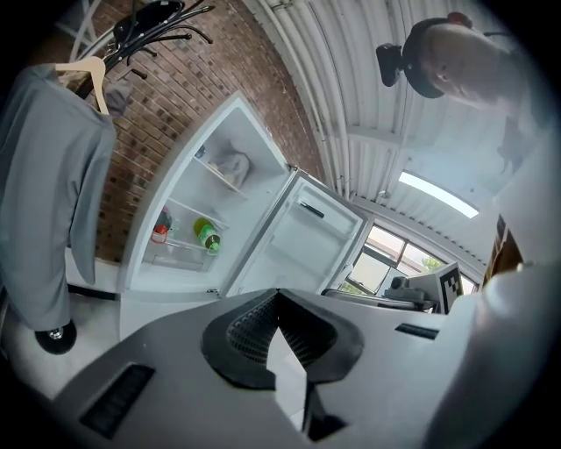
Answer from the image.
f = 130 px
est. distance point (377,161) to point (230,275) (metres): 2.50
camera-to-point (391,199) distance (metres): 2.26
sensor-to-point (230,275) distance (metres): 0.65
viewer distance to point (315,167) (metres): 1.98
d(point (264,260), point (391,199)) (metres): 3.01
